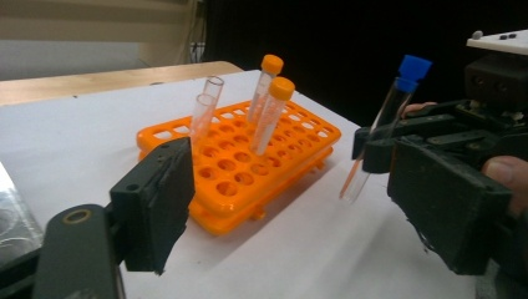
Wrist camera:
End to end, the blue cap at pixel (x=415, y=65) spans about 0.8 inches.
